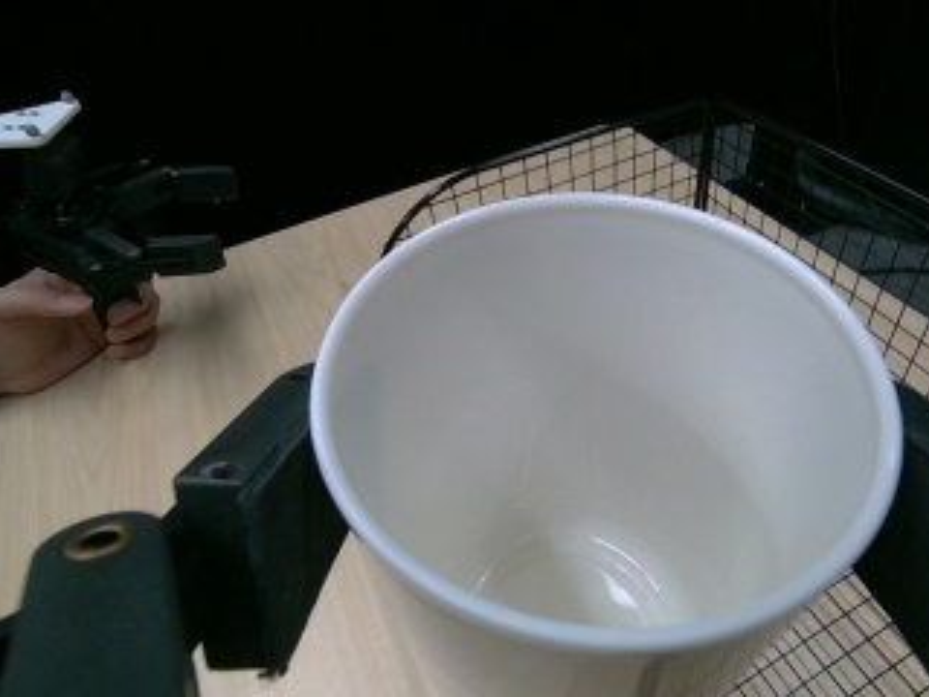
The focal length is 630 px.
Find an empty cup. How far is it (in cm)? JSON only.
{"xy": [602, 437], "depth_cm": 11.8}
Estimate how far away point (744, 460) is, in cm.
9.4
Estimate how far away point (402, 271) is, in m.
0.082
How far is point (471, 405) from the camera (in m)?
0.103
